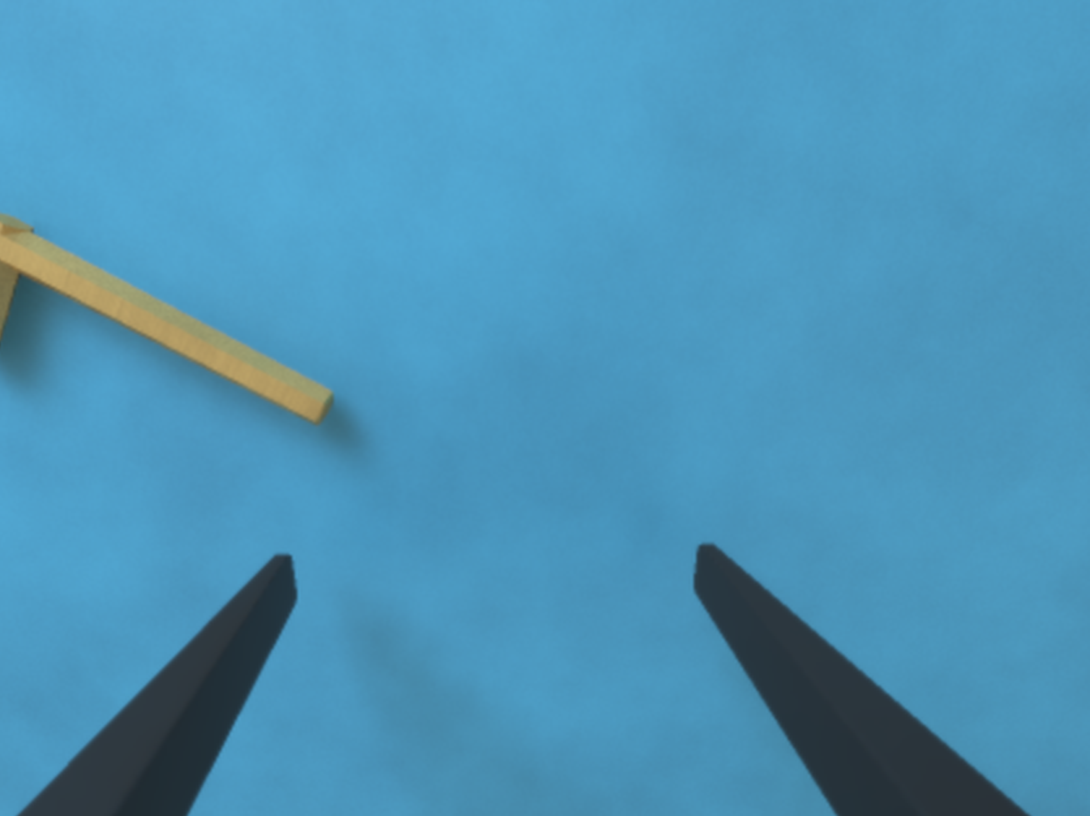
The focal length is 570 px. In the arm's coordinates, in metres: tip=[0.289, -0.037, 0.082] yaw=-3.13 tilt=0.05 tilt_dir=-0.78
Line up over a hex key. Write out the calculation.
Hex key: pixel (113, 298)
Going straight down, the gripper lands at: (497, 548)
Error right in the picture: about -0.079 m
Error up in the picture: about 0.063 m
Picture right, in the arm's axes = (cos(yaw), sin(yaw)) = (cos(-3.13), sin(-3.13)) = (-1.000, -0.012)
Picture up, in the arm's axes = (-sin(yaw), cos(yaw)) = (0.012, -1.000)
Move = error right * picture right + error up * picture up = -0.079 * (-1.000, -0.012) + 0.063 * (0.012, -1.000) = (0.080, -0.062) m
Goal = tip + move = (0.289, -0.037) + (0.080, -0.062) = (0.369, -0.099) m
Length of the move = sqrt(0.080^2 + (-0.062)^2) = 0.101 m
Already lined up (within 0.02 m)? 0.101 >= 0.02, so no
